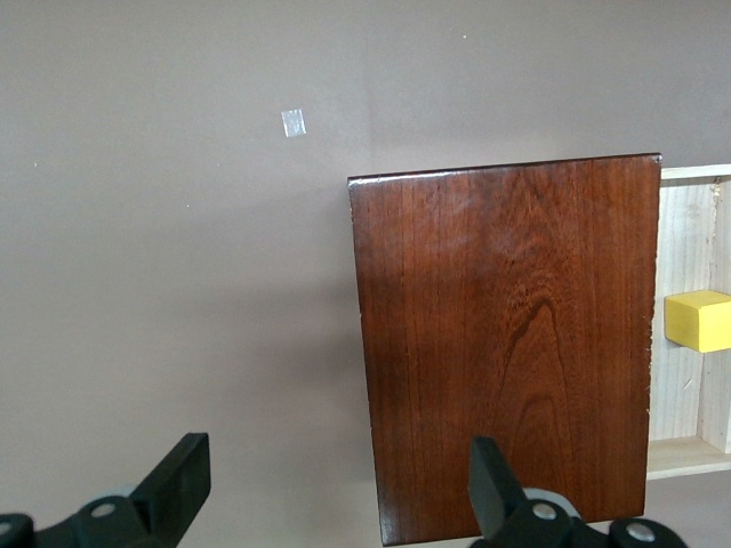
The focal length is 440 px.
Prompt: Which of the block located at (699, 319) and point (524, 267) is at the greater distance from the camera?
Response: block located at (699, 319)

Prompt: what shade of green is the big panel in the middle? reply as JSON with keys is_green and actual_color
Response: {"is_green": false, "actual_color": "reddish brown"}

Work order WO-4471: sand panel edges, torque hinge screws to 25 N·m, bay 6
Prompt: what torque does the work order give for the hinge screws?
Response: 25 N·m

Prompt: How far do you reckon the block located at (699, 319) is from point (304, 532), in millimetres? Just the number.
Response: 577

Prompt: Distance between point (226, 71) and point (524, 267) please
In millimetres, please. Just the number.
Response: 408

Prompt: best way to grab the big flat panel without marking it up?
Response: Grip it gently by its edges and avoid dragging anything across the glossy face.

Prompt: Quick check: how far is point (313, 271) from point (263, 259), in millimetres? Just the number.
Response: 65

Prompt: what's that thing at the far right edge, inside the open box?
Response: It's a yellow block.

